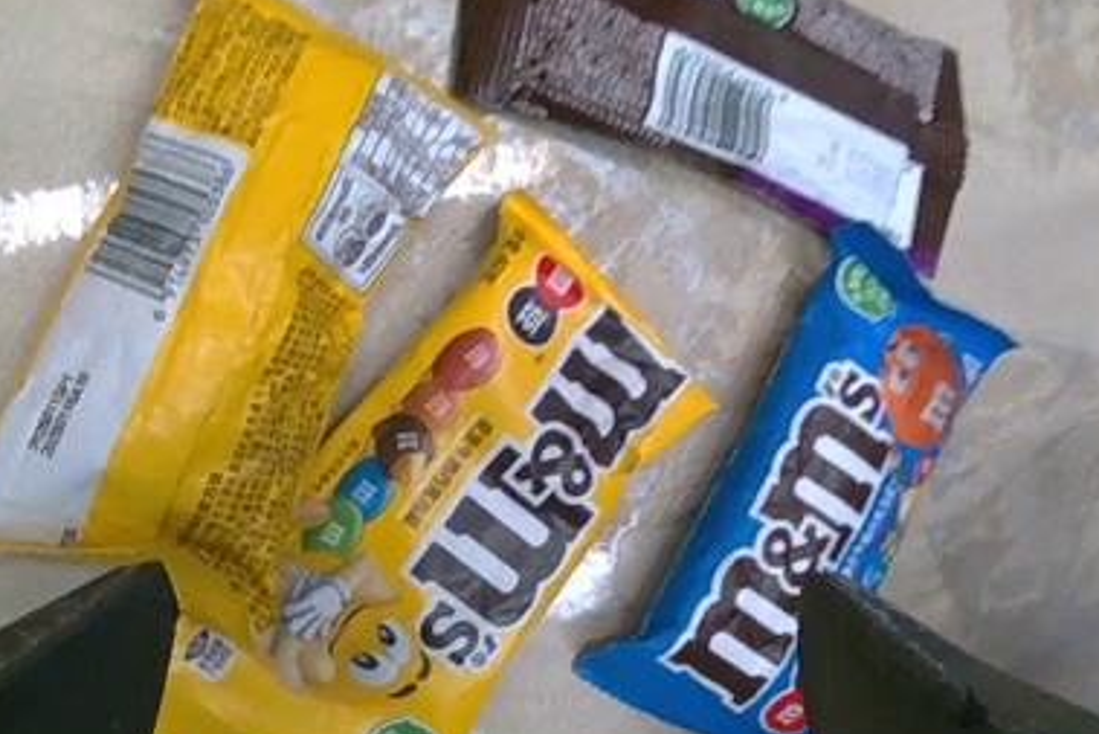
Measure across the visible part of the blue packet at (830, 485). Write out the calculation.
Real span ≈ 12.3 cm
Opposite edges: (683, 726), (941, 306)
Span in pixels = √((941 - 683)² + (726 - 306)²) = 493 px
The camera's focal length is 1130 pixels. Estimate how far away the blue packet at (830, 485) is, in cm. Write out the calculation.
Distance = focal length × real span / span in pixels = 1130 × 12.3 / 493 = 28.2 cm
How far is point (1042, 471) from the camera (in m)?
0.324
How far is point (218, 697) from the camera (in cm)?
21.7
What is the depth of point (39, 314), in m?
0.208
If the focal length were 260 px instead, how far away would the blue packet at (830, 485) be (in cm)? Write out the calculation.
Distance = focal length × real span / span in pixels = 260 × 12.3 / 493 = 6.5 cm
